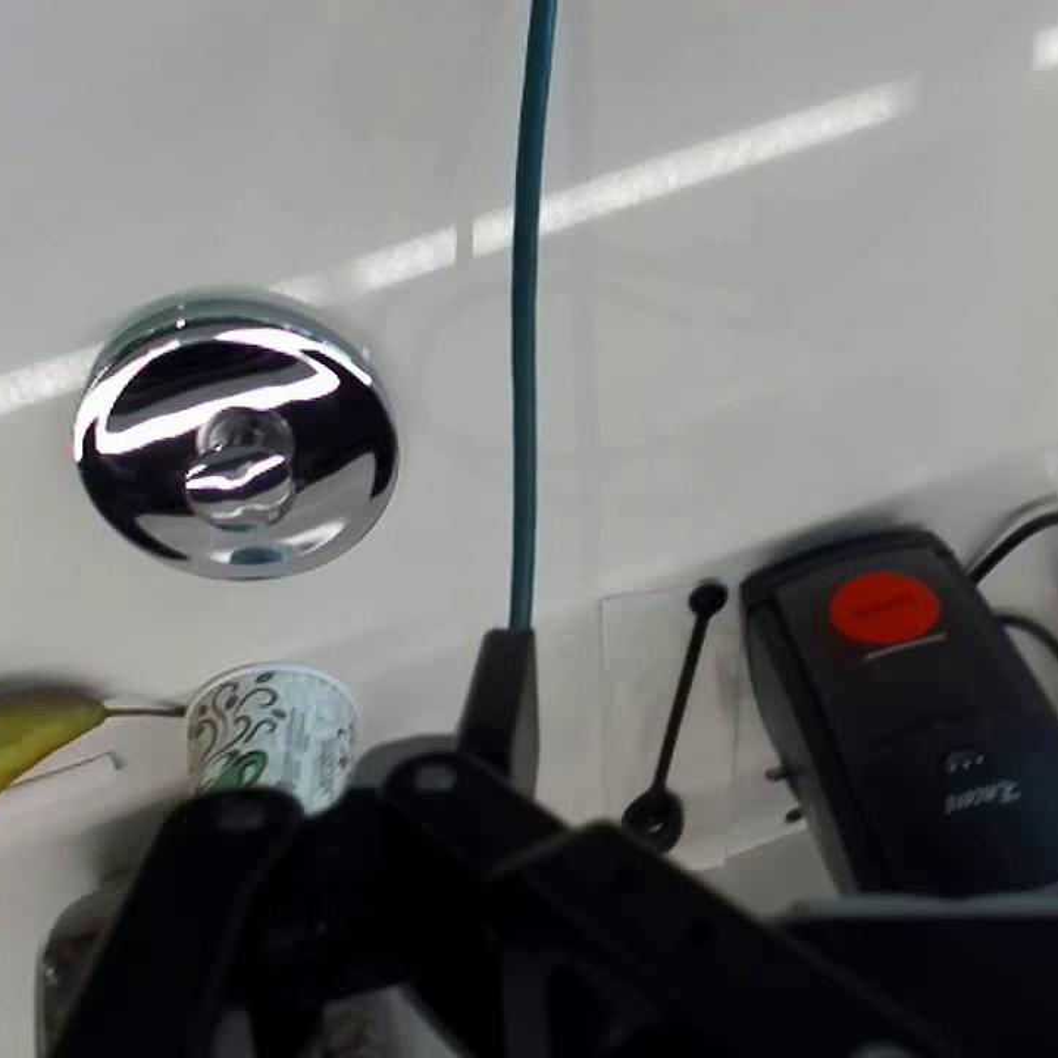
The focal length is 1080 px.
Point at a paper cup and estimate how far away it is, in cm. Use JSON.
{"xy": [272, 722], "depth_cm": 50.4}
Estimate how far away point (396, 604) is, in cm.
53.4
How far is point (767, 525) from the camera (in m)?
0.563
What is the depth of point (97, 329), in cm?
42.3
